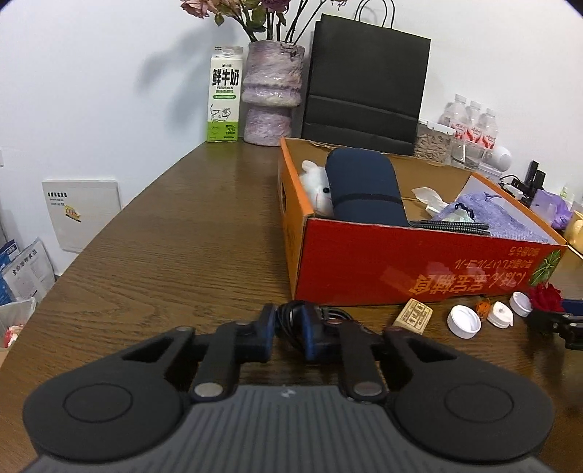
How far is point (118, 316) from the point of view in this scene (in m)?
0.161

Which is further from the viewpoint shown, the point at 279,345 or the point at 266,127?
the point at 266,127

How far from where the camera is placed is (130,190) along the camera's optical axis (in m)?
0.767

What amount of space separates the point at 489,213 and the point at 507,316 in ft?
0.464

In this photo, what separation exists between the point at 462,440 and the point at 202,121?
0.769 m

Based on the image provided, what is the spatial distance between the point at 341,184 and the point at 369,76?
1.367 feet

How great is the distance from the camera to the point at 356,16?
1.571 feet

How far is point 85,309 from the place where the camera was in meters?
0.157

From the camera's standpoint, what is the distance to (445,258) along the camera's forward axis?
17.2 centimetres

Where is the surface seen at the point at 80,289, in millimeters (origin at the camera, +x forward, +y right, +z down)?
(172, -171, 38)

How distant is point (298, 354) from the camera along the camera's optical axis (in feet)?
0.520

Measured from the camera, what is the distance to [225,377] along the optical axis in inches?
2.52

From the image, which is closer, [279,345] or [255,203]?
[279,345]

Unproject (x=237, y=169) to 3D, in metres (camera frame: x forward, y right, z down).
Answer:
(0.431, -0.085, -0.121)

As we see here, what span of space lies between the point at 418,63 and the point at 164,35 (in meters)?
0.642

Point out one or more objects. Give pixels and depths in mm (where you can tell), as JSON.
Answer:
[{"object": "bundled black cable", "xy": [292, 320]}, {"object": "red box", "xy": [419, 269], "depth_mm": 176}]

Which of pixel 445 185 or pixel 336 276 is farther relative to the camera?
pixel 445 185

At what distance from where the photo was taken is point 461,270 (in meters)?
0.182
